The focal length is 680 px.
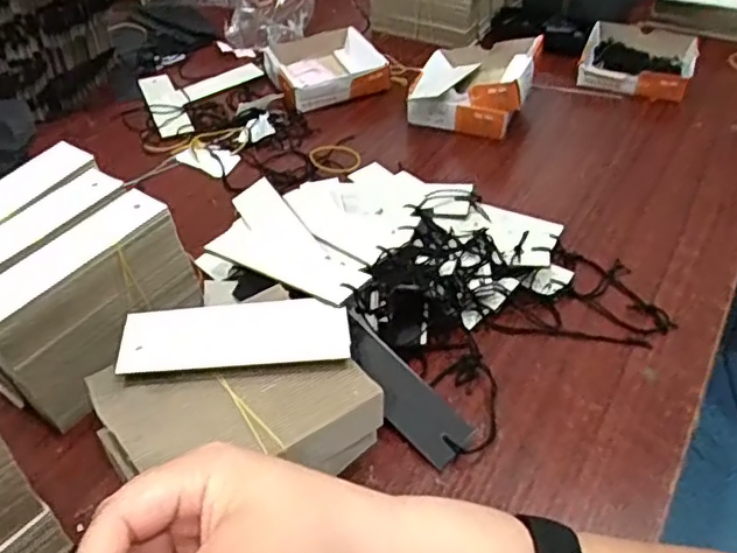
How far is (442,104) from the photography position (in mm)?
671

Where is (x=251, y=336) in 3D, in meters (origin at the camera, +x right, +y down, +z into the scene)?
(-0.069, 0.035, 0.395)

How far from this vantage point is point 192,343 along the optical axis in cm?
38.8

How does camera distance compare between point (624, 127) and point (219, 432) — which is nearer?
point (219, 432)

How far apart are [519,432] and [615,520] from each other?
0.073m

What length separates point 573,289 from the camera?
0.521 m

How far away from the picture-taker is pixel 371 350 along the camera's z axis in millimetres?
435

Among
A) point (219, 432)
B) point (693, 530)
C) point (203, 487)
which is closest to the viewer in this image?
point (203, 487)

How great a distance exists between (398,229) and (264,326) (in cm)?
13.7

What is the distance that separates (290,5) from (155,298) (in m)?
0.536

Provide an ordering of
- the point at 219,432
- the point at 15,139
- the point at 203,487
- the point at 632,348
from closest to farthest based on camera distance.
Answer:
the point at 203,487, the point at 219,432, the point at 632,348, the point at 15,139

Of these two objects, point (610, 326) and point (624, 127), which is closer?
point (610, 326)

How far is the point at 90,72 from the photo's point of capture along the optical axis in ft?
2.437

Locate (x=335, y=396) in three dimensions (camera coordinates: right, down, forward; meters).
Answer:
(-0.018, 0.065, 0.369)

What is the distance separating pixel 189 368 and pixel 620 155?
49.4cm

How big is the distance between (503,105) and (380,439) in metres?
0.370

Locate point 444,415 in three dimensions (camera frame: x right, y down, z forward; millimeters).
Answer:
(47, 86, 419)

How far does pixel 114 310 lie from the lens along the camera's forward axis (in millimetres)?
417

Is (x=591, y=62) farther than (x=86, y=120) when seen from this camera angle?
Yes

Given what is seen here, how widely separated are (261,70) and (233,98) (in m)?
0.063

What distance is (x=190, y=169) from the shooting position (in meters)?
0.639

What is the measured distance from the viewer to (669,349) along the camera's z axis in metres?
0.478

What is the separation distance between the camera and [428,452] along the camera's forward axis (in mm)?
413
